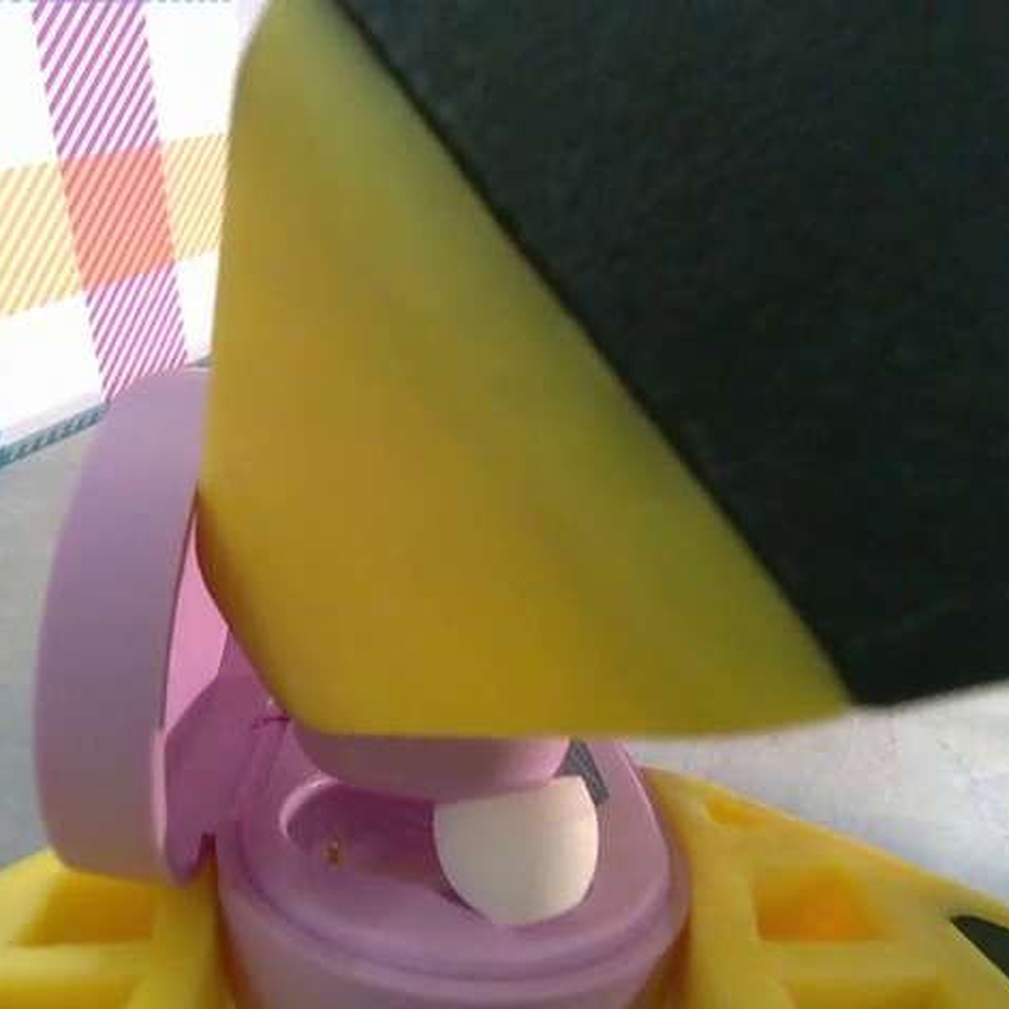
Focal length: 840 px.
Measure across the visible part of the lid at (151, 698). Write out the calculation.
True size ≈ 3.4 cm
Edges: (151, 379), (151, 879)
Apparent size = 879 − 379 = 500 px
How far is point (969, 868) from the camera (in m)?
0.329
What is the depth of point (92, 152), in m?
0.560
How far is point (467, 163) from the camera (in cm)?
3.0
